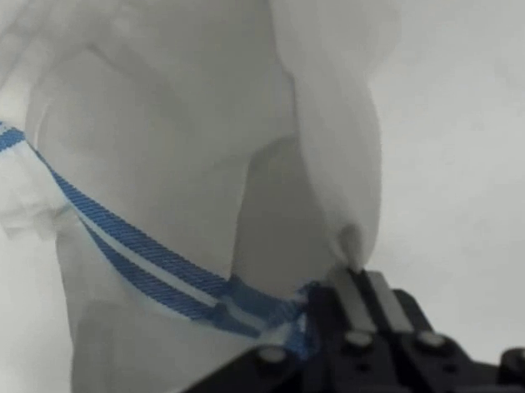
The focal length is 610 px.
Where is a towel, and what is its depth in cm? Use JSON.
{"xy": [175, 127], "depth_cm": 34.1}
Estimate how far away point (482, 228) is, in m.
0.419
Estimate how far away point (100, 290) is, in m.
0.375
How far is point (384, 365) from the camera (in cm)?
12.0
